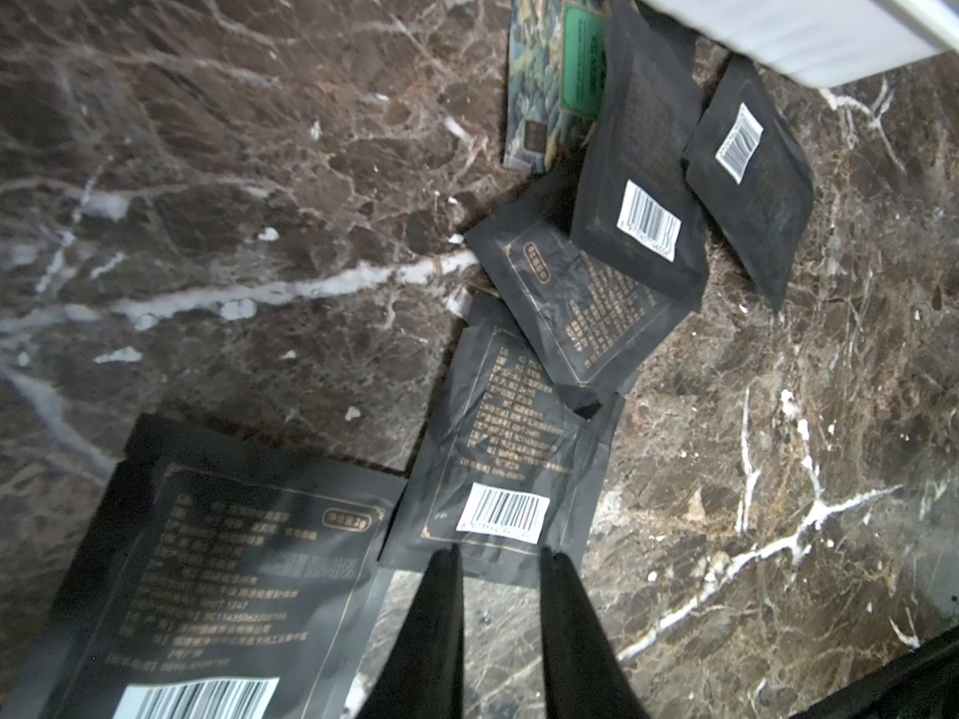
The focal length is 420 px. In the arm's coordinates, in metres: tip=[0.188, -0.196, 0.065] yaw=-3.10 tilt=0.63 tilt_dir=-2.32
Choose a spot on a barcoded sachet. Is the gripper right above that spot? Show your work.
Barcoded sachet: pixel (507, 464)
Where the gripper would land: (444, 491)
Offset right in the image ≈ 0.023 m
Offset up in the image ≈ 0.005 m
Image right, in the arm's axes = (cos(yaw), sin(yaw)) = (cos(-3.10), sin(-3.10)) = (-0.999, -0.042)
Image up, in the arm's axes = (-sin(yaw), cos(yaw)) = (0.042, -0.999)
Move = offset right * image right + offset up * image up = 0.023 * (-0.999, -0.042) + 0.005 * (0.042, -0.999) = (-0.023, -0.006) m
Goal = tip + move = (0.188, -0.196) + (-0.023, -0.006) = (0.165, -0.202) m
Distance to move = sqrt((-0.023)^2 + (-0.006)^2) = 0.024 m
Lined up (within 0.02 m)? 0.024 >= 0.02, so no
